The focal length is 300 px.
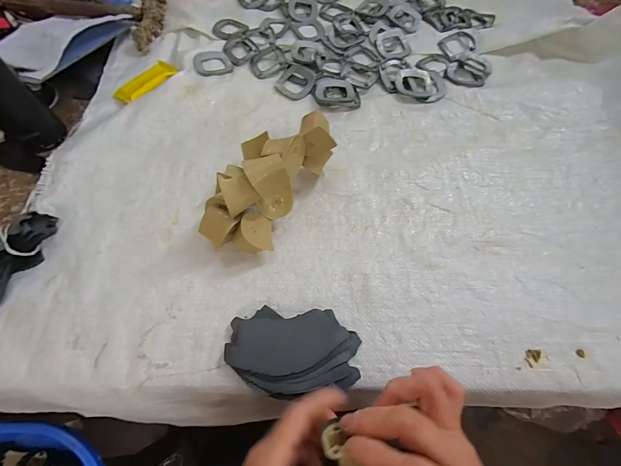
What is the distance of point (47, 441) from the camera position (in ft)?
1.21

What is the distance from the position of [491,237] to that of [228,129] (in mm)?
401

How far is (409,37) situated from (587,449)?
1.17 m

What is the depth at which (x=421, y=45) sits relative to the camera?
567mm

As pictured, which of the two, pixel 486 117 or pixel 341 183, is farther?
pixel 486 117

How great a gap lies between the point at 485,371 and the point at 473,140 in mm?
327

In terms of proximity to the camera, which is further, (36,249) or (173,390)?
(36,249)

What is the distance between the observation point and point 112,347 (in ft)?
1.04

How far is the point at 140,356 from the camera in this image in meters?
0.32

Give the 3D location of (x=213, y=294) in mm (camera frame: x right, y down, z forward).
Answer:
(-112, 71, 349)

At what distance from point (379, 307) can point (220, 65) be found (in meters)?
0.48

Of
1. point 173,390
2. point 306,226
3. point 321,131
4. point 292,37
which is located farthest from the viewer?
point 292,37

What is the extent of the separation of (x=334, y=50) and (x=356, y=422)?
582 mm

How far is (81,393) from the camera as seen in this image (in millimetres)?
300

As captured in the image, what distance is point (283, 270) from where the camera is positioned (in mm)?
364

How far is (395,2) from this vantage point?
60.8 cm

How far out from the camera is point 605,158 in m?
0.44

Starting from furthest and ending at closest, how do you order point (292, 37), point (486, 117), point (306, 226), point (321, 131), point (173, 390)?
1. point (292, 37)
2. point (486, 117)
3. point (306, 226)
4. point (321, 131)
5. point (173, 390)

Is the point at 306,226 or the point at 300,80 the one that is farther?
the point at 300,80

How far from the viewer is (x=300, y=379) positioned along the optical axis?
11.50 inches

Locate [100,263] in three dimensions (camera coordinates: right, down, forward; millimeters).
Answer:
(-250, 36, 361)

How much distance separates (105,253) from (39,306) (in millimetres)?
83

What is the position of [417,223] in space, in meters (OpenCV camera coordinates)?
(0.140, -0.013, 0.395)
